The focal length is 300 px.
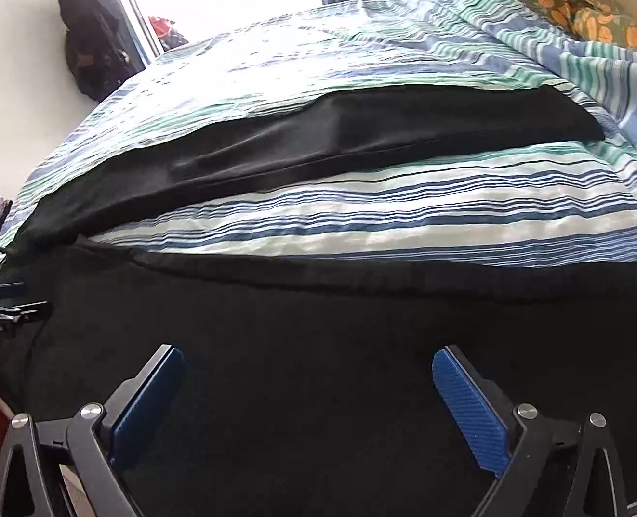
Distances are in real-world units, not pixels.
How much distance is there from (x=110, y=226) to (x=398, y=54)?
1.879 feet

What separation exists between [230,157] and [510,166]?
280 millimetres

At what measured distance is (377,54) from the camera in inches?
19.34

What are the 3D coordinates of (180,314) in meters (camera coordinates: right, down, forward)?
(-0.088, 0.036, 0.175)

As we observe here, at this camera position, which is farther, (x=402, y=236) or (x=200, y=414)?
(x=402, y=236)

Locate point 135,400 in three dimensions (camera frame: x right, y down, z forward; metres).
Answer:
(-0.053, 0.041, 0.067)

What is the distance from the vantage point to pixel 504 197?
0.577ft

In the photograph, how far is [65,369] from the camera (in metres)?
0.155

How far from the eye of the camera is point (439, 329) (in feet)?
0.445

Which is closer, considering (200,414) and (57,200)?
(200,414)

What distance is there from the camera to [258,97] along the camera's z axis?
420 millimetres

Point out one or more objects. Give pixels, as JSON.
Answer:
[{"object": "dark hanging garment", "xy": [89, 42]}]

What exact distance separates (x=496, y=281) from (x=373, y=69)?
1.447ft

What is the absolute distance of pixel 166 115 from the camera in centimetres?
48.6

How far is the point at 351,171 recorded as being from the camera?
0.796 ft

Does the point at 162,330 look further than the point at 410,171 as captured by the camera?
No

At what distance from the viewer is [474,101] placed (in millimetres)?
281

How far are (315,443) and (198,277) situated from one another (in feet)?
0.434
